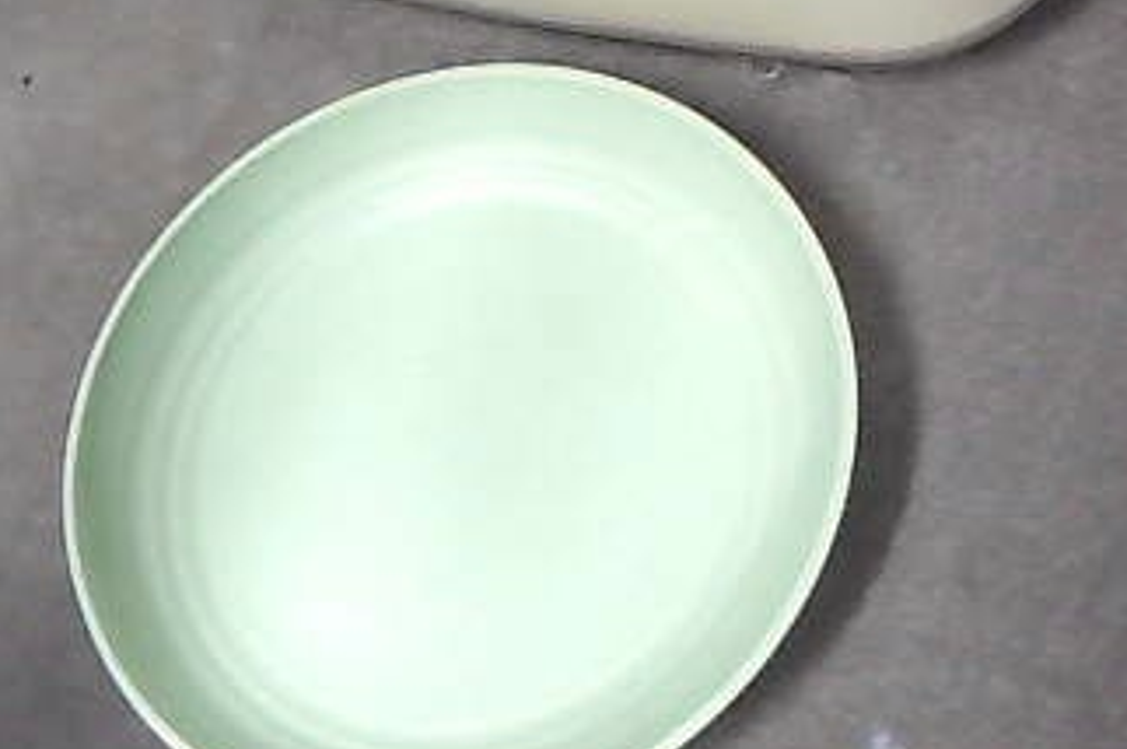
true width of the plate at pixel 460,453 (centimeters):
19.6
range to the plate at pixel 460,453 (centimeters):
39.8
